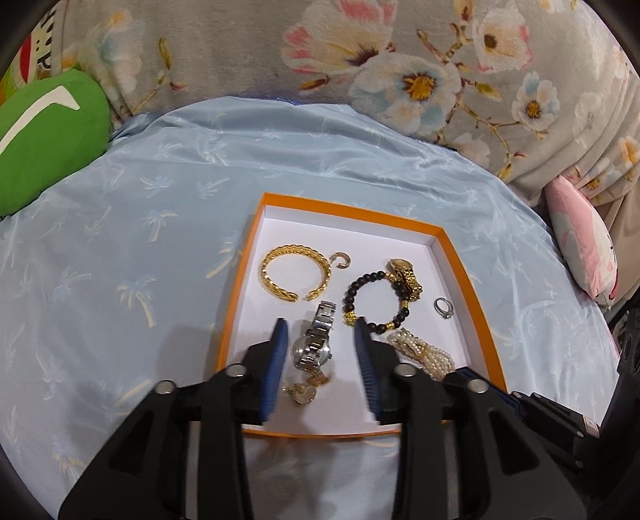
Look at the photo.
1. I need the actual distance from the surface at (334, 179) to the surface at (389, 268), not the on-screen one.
about 17cm
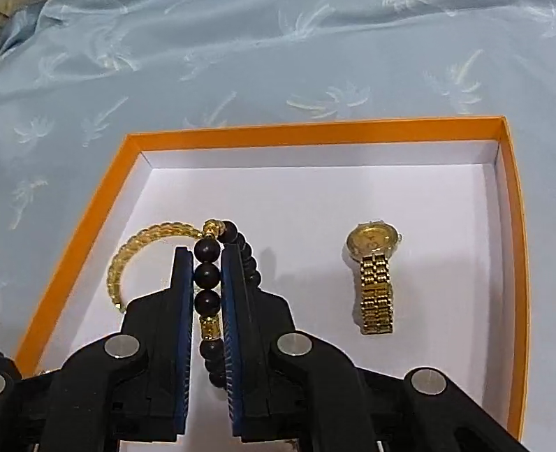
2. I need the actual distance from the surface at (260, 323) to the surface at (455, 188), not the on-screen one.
about 14cm
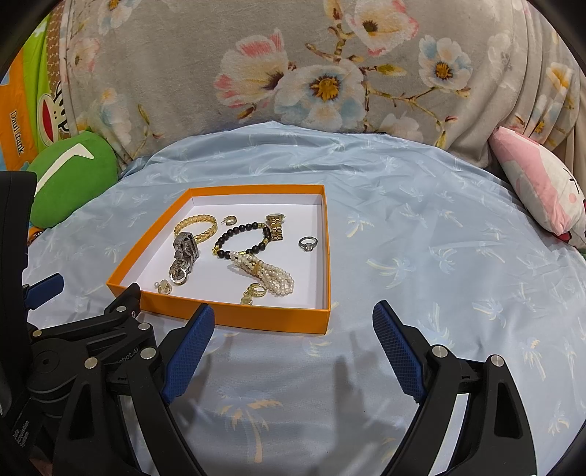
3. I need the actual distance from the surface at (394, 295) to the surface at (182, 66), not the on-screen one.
about 61cm
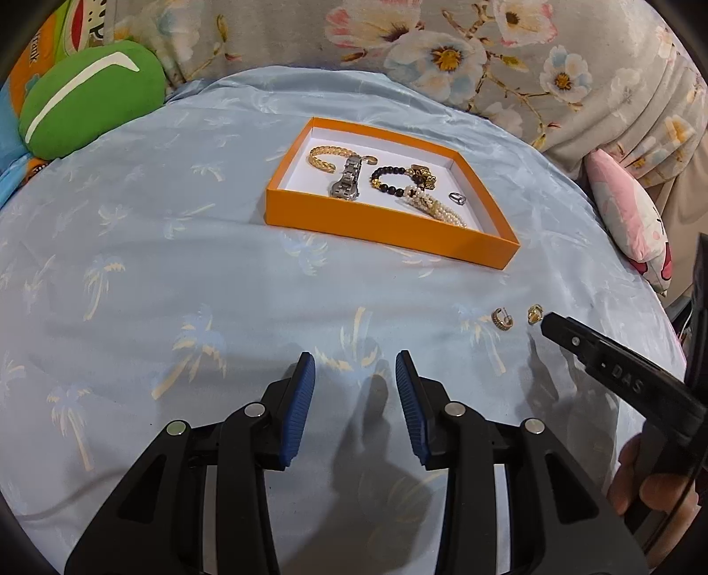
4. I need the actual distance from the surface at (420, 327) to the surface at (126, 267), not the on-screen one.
about 20cm
